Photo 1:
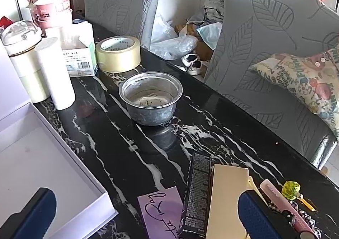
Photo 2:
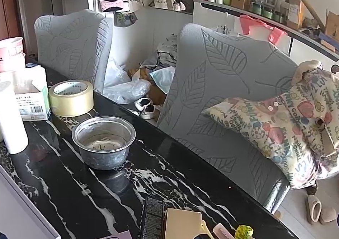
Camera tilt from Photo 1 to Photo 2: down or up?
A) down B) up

B

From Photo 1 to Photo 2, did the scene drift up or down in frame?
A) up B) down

B

